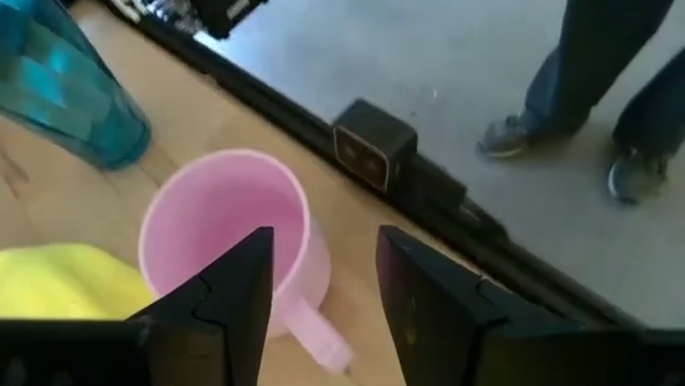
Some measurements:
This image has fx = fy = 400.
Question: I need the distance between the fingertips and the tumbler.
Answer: 24 centimeters

